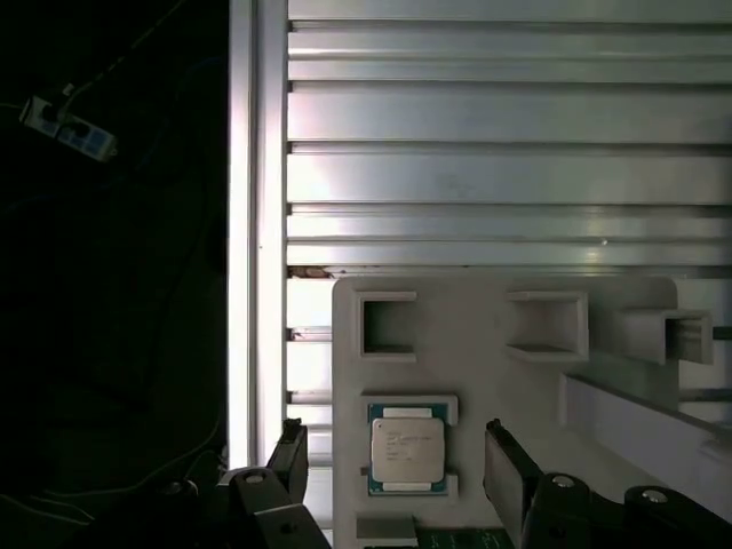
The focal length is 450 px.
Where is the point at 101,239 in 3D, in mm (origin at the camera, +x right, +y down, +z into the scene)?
(-641, -107, 1097)

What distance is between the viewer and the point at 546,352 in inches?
9.70

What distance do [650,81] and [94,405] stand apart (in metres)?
1.240

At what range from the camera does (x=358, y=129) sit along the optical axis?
0.951ft

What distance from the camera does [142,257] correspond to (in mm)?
1098

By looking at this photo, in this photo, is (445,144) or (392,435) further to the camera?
(445,144)

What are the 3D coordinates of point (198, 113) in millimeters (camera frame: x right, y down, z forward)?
(-407, -417, 1109)

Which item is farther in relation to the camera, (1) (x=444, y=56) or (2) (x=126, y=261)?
(2) (x=126, y=261)

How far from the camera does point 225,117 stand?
43.74 inches

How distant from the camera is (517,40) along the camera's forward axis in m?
0.290

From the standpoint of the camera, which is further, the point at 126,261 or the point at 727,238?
the point at 126,261

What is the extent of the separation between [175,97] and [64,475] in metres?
0.965

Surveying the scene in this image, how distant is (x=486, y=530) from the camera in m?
0.276

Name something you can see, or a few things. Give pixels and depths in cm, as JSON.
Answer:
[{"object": "pale grey fixture plate", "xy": [480, 379], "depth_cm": 28.1}, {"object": "cpu", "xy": [408, 450], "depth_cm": 26.5}]

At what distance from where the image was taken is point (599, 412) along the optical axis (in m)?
0.237

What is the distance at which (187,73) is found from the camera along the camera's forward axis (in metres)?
1.109

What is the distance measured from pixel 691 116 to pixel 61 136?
1275 millimetres

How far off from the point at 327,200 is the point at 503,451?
203mm
